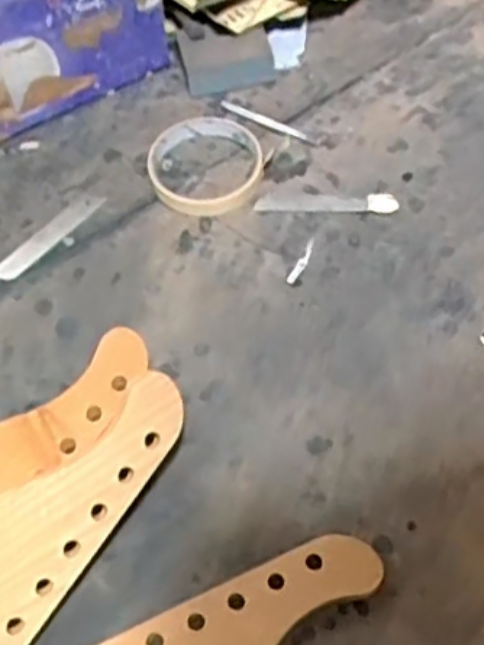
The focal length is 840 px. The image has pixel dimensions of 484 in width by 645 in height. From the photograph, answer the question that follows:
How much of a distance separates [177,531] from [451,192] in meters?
0.31

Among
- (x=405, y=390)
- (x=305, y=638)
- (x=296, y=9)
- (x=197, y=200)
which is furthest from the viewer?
(x=296, y=9)

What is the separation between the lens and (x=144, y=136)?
639 millimetres

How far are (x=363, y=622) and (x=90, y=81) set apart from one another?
1.399ft

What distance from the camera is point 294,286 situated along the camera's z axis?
1.870 feet

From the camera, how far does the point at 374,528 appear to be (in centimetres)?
49.0

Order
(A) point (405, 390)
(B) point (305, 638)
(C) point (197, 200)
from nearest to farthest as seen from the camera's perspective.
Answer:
(B) point (305, 638)
(A) point (405, 390)
(C) point (197, 200)

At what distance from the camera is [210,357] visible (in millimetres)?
548

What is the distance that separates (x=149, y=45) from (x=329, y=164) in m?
0.17

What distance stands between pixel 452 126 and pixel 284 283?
187 millimetres

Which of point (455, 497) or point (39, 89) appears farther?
point (39, 89)

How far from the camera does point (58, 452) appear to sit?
0.48 m

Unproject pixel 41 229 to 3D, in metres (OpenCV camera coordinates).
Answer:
(-0.142, -0.065, 0.601)

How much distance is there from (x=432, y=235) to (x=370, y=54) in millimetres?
182

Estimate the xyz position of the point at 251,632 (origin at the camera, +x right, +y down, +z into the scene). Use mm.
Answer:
(5, 169, 447)

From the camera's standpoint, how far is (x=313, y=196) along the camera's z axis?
604mm

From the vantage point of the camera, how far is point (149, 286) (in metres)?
0.57

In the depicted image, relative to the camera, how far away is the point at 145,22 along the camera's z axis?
628 millimetres

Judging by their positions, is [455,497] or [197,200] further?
[197,200]

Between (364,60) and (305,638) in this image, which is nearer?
(305,638)

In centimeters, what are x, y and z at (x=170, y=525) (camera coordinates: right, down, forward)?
(-4.2, 12.0, 48.9)

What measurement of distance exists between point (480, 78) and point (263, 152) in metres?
0.19

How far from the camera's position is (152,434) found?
18.38 inches
